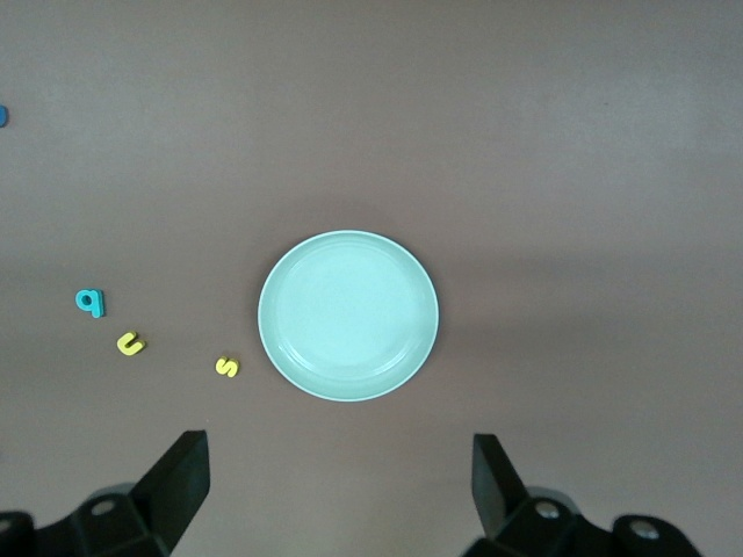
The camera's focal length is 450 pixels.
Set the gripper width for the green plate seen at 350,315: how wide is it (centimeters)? 19.9 centimeters
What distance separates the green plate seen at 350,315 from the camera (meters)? 0.516 meters
